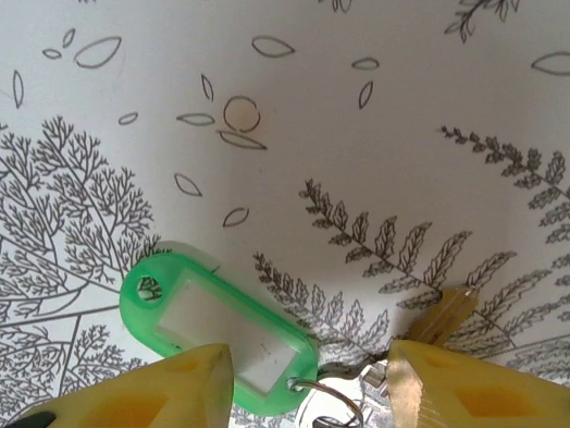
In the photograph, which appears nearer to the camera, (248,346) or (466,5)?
(466,5)

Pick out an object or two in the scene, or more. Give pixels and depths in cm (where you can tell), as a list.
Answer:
- brass key (443, 312): 8.9 cm
- small ring (338, 394)
- green tag (217, 320): 10.0 cm
- table (412, 70): 7.6 cm

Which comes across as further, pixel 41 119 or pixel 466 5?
pixel 41 119

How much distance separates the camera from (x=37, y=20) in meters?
0.087

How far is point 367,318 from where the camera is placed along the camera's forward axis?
9.3 centimetres

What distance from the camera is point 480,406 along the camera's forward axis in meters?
0.072

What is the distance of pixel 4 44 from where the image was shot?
9.0 centimetres

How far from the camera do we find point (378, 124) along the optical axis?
3.16 inches

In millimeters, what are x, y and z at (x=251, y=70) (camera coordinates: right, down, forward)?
(-6, -28, 82)

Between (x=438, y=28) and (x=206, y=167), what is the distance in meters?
0.052

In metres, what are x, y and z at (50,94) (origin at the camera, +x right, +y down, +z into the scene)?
(-0.050, -0.025, 0.091)

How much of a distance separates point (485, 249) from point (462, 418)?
3.5cm

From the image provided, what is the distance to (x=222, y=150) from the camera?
0.088 metres

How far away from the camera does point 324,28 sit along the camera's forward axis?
3.03 inches

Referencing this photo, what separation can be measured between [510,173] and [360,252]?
0.033 meters

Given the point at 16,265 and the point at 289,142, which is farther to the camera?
the point at 16,265

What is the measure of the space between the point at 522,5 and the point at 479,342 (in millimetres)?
67

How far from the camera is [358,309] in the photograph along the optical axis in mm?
93
